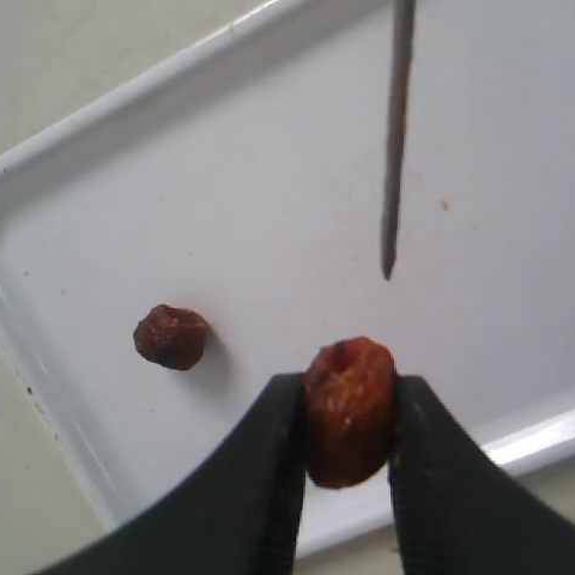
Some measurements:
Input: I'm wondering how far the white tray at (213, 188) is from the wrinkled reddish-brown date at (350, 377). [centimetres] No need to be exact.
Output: 14 cm
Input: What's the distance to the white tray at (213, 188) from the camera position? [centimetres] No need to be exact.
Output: 22 cm
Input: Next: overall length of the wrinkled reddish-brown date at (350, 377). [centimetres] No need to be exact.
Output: 3 cm
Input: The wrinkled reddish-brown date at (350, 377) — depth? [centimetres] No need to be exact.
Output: 11 cm
